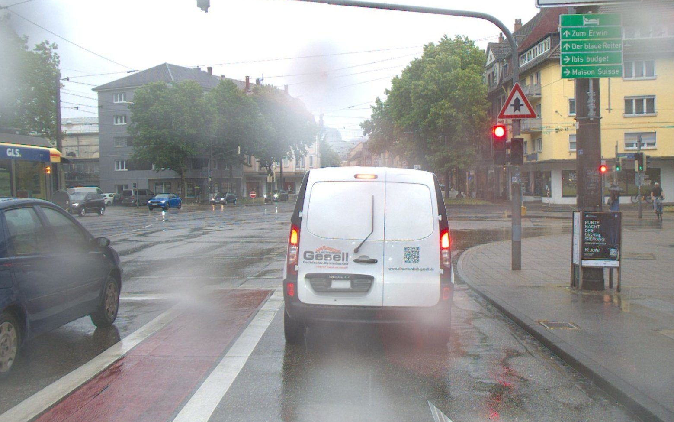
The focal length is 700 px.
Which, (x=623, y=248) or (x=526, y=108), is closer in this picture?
(x=623, y=248)

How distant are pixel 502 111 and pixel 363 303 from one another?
891cm

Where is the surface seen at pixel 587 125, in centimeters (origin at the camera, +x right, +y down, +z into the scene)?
(418, -135, 1144)

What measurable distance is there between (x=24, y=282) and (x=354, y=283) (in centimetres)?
293

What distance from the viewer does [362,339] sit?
6.76 meters

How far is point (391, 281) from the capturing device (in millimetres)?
6821

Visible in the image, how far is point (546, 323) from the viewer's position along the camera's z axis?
8.15 metres

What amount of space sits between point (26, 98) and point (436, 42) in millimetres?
70380

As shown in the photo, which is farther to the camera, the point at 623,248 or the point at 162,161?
the point at 162,161

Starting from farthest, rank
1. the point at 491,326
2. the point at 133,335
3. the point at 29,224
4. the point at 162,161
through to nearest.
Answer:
the point at 162,161, the point at 491,326, the point at 133,335, the point at 29,224

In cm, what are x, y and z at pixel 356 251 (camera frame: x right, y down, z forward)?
(19, 37, 685)

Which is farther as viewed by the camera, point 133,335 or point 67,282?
point 133,335

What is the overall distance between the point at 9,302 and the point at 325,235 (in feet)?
9.15

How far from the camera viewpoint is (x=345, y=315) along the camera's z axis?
6.85 metres

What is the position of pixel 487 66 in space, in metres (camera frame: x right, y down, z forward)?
(2.59, -2.37, 11.85)

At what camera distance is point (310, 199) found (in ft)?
22.8

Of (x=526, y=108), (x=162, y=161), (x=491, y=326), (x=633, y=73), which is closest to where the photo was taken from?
(x=491, y=326)

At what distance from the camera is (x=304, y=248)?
689 cm

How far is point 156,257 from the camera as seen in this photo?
17183 mm

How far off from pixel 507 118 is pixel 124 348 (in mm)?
9970

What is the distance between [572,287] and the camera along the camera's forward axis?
1145 centimetres

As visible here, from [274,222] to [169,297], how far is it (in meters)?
4.18

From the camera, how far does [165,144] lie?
77482mm
